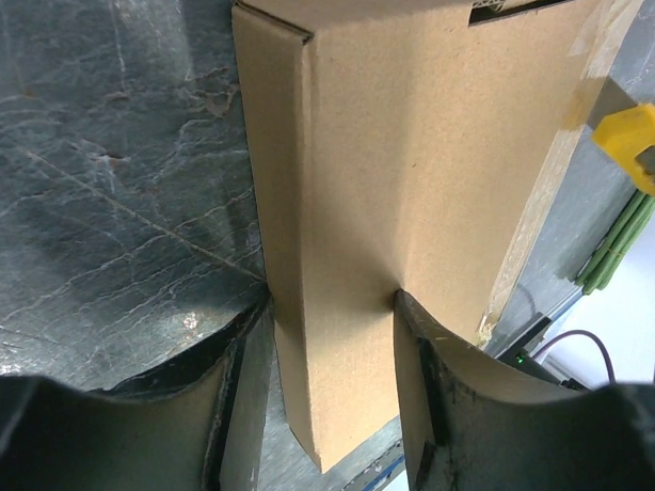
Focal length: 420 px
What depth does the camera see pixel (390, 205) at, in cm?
11.3 cm, roughly.

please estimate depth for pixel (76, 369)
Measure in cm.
The camera is 11.4 cm from pixel (76, 369).

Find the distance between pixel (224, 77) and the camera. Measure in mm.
Roughly 95 mm.

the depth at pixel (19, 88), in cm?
Approximately 7.3 cm.

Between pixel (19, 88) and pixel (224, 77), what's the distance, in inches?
~1.5 in

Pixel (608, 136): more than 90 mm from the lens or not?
Yes.

